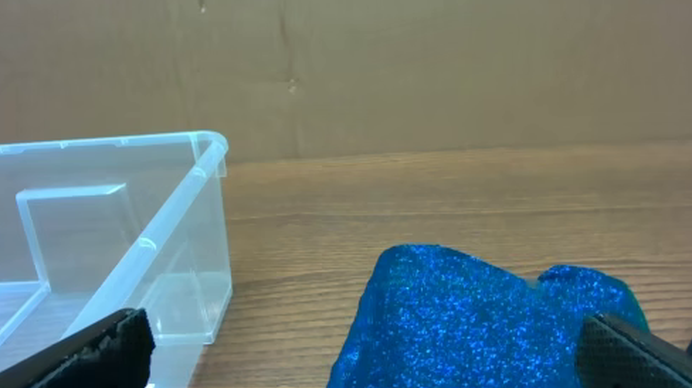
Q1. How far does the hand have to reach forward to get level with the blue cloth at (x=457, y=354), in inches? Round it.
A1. Close to 5 inches.

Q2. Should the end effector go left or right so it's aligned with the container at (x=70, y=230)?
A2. Left, no doubt.

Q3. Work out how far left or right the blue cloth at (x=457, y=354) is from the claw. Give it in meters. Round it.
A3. Should be 0.05 meters right.

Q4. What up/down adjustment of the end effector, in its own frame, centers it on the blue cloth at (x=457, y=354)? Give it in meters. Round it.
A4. Move the gripper 0.14 meters down.

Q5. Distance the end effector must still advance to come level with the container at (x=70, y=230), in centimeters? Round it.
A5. Still 25 centimeters.

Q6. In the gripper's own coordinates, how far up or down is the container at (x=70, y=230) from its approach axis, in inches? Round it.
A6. Shift 5 inches down.

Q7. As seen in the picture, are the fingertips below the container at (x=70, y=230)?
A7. Yes.

